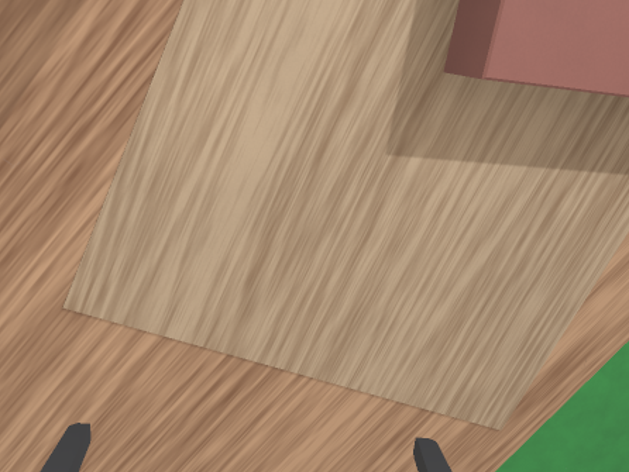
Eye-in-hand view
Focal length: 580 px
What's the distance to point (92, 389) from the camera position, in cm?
20.4 centimeters
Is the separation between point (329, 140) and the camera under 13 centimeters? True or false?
False
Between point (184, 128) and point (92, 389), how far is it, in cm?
10.1 centimeters
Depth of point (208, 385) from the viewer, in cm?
21.9 centimeters
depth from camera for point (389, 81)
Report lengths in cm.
19.7 centimeters
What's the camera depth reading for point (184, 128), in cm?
18.1 centimeters
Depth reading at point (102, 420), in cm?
21.0 centimeters
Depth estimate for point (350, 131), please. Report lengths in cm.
19.9 centimeters
